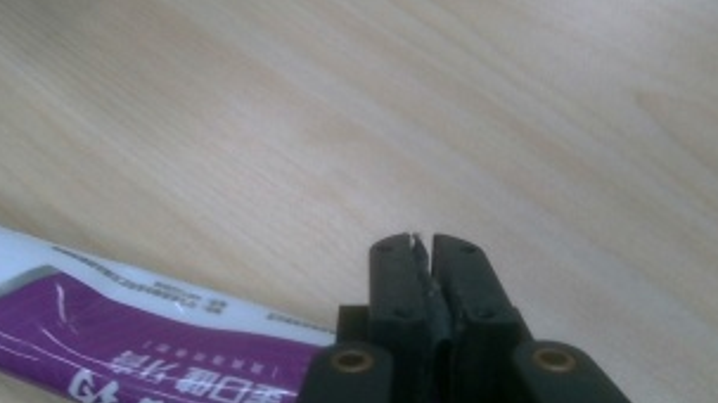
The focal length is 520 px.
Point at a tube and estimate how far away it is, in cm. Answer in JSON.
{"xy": [112, 349], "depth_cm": 12.4}
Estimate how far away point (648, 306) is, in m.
0.14
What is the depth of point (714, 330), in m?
0.14
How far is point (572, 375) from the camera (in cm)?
6.7
